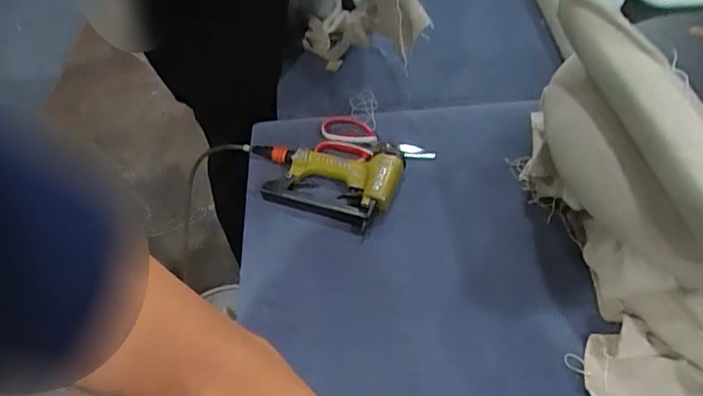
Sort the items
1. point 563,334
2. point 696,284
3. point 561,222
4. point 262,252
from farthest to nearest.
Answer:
point 262,252
point 561,222
point 563,334
point 696,284

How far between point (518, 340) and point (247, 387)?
0.502 meters

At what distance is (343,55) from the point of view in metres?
1.168

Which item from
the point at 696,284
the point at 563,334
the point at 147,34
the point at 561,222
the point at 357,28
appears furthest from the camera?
the point at 147,34

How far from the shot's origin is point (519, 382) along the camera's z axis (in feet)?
2.147

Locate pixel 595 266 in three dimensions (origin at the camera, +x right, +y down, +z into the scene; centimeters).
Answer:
(29.2, 8.3, 64.7)

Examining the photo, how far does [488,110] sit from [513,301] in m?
0.375

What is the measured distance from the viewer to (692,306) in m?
0.602

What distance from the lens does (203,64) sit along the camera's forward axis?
106.5 centimetres

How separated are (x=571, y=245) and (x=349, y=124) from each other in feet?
1.341

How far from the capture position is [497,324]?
0.688 metres

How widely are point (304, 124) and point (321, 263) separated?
0.870 ft

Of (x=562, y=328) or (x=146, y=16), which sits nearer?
(x=562, y=328)

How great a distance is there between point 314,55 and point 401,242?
0.539 metres

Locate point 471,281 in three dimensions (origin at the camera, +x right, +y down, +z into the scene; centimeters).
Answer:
(16.4, 11.4, 73.9)

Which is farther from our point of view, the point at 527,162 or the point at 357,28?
the point at 357,28

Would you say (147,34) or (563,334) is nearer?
(563,334)

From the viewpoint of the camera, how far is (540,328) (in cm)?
68.1

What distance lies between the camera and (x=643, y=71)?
0.574 metres

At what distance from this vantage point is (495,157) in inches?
41.95

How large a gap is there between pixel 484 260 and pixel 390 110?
31.0cm

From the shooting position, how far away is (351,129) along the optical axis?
3.022 ft

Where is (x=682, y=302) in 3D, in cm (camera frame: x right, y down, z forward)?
(37.2, 11.7, 60.6)
